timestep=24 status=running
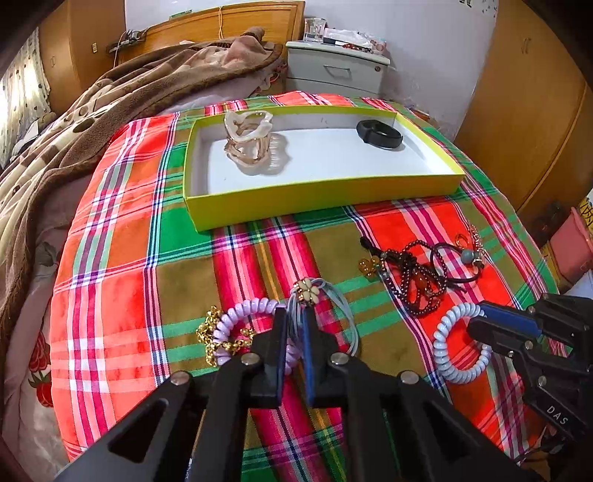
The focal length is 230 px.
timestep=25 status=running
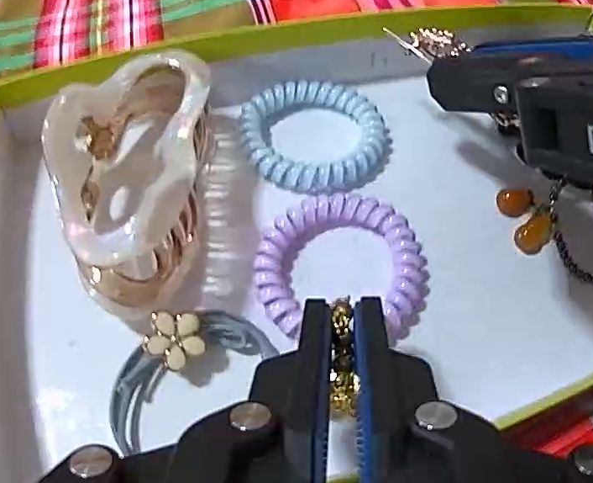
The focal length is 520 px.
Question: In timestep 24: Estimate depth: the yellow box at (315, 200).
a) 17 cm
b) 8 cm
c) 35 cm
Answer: a

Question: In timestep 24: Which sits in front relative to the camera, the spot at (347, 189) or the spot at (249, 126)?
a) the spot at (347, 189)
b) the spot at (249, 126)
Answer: a

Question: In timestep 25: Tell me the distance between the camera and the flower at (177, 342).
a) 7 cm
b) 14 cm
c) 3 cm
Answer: b

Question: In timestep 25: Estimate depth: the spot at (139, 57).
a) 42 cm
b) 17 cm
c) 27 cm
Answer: b

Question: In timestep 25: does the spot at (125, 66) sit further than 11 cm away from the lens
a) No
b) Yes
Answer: b

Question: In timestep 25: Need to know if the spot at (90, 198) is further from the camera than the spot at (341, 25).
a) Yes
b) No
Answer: b

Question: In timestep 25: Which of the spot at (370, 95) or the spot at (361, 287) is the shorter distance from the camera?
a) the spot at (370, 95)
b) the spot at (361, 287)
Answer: b

